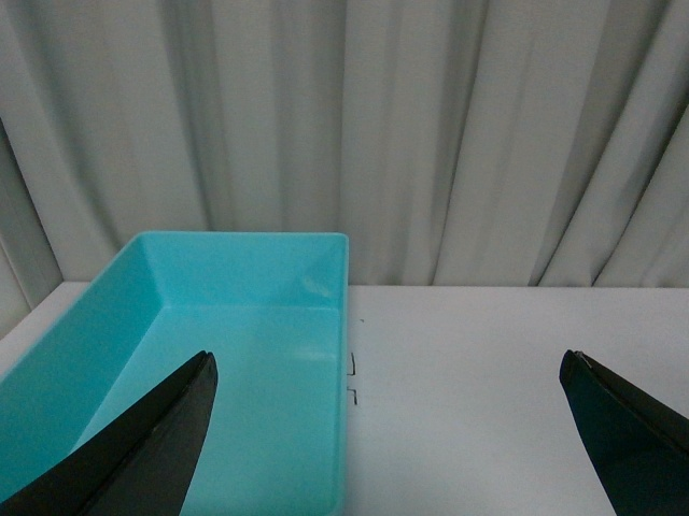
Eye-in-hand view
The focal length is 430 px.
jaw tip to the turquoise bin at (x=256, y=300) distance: 44 cm
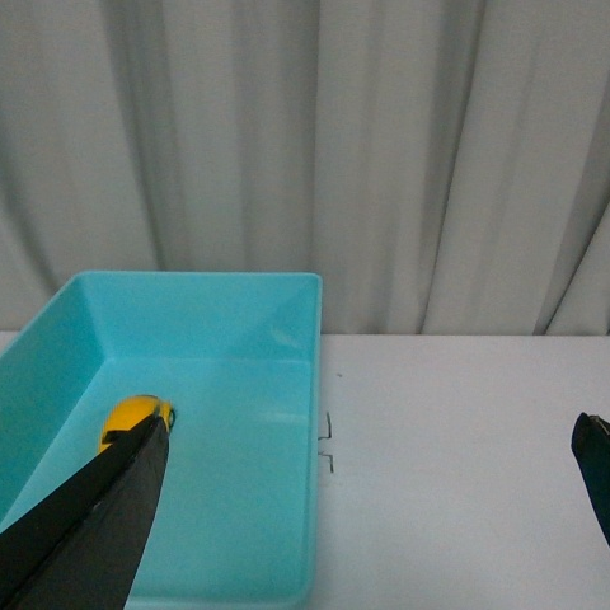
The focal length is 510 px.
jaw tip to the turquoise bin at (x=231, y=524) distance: 30 cm
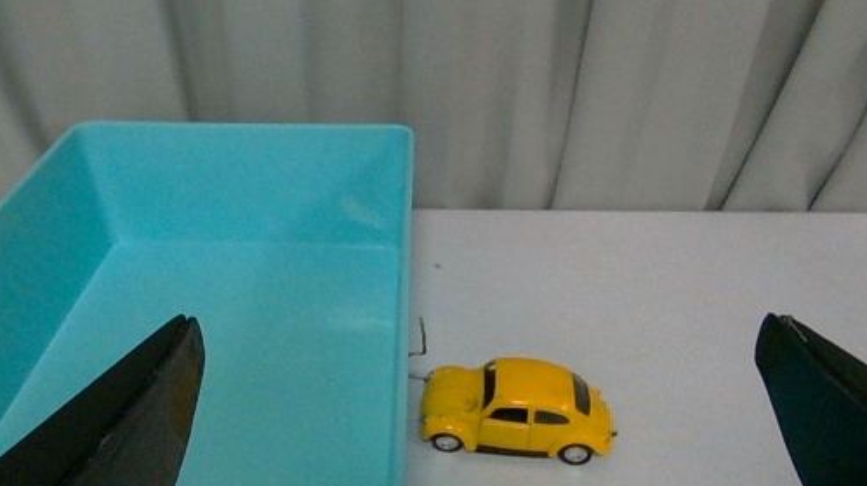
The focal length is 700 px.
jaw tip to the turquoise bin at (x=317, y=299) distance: 39 cm
